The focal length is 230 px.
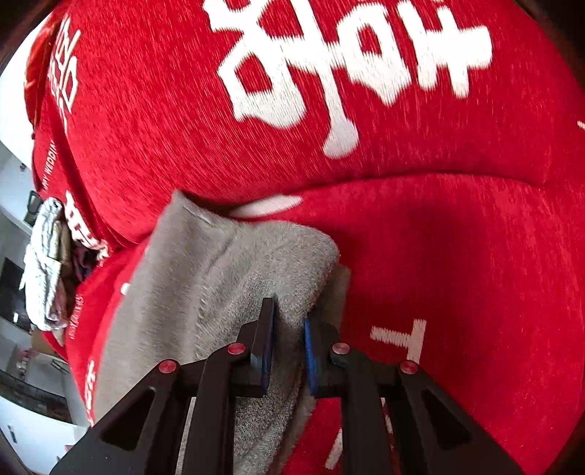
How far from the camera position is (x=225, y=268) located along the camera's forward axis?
0.140 m

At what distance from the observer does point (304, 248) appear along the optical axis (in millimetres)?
131

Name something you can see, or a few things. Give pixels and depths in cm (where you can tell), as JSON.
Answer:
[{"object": "red sofa backrest", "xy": [292, 128], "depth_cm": 13.7}, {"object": "pale crumpled cloth", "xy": [48, 263]}]

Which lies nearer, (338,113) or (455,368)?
(455,368)

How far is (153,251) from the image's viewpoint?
16.2 cm

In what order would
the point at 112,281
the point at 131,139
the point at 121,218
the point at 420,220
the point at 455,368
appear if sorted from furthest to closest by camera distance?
the point at 112,281, the point at 121,218, the point at 131,139, the point at 420,220, the point at 455,368

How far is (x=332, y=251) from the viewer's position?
13.6 cm

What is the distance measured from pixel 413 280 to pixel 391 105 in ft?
0.357

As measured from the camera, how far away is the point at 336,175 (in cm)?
18.2

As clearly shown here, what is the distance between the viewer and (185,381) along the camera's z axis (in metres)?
0.062

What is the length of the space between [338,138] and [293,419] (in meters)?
0.171

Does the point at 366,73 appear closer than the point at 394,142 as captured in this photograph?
Yes

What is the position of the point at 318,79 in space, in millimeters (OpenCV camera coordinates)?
(19, -100, 105)

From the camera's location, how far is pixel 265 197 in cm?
25.5

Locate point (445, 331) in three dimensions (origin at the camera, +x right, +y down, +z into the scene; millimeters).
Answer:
(88, 46, 95)

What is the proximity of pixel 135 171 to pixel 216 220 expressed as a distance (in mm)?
139

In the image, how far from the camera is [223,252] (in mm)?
156

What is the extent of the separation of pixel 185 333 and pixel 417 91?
204 millimetres
